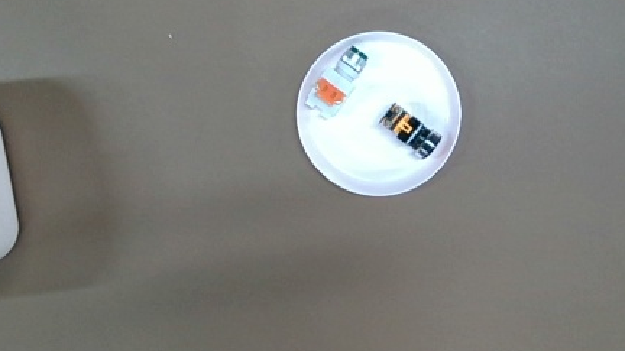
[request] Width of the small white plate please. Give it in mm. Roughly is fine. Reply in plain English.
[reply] 187 mm or so.
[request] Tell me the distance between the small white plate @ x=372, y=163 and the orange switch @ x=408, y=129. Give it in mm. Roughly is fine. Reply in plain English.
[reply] Estimated: 65 mm.
